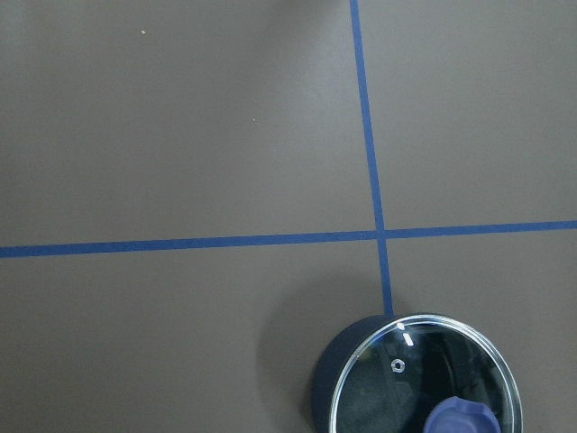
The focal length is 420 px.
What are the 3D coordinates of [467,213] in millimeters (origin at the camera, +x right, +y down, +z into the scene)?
(193, -5, 451)

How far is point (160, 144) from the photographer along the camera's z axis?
0.41 m

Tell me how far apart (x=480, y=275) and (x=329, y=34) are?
30.5 centimetres

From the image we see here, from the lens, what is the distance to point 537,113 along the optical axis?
0.49 metres

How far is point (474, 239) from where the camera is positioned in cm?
44.8

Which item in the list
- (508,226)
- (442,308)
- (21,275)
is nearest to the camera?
(21,275)

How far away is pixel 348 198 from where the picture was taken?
430 millimetres

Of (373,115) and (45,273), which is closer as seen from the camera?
(45,273)

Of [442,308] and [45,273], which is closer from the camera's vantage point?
[45,273]

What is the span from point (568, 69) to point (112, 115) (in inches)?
20.71

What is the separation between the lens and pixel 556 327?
44.8cm

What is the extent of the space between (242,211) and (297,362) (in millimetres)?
153

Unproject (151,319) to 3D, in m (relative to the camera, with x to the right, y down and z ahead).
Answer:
(-0.124, 0.092, 0.379)

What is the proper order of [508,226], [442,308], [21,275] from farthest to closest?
[508,226]
[442,308]
[21,275]

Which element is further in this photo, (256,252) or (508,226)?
(508,226)

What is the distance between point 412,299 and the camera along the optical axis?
42.5 cm

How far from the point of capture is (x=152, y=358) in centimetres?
37.4

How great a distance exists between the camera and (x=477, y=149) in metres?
0.47

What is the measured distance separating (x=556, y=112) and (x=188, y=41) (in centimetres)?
42.7

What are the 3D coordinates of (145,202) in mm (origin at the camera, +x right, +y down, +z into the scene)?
(-134, -15, 394)

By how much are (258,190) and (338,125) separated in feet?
0.36

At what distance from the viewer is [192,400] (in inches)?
14.72

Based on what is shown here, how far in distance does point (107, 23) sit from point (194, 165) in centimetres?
16.8
